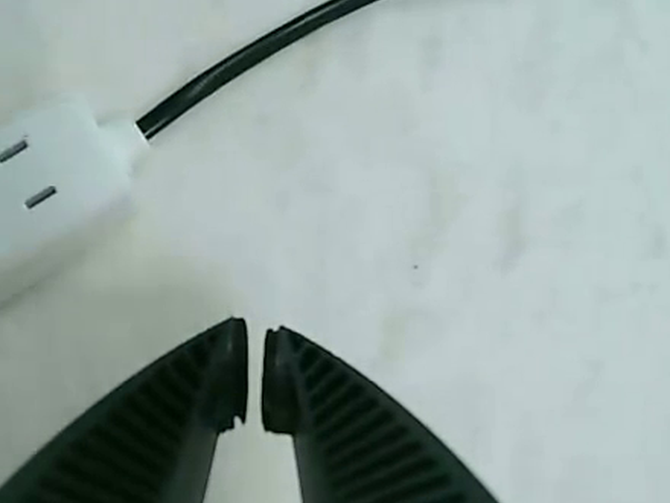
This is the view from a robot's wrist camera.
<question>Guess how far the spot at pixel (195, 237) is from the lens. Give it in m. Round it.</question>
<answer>0.16 meters</answer>
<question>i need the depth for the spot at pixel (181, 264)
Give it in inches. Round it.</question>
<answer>6 inches</answer>
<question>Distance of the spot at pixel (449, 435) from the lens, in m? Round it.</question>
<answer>0.16 meters</answer>
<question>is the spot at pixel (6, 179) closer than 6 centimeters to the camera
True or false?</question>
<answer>false</answer>
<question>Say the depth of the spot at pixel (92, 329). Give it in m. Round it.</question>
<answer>0.16 meters</answer>
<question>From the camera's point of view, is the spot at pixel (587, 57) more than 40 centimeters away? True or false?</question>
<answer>false</answer>
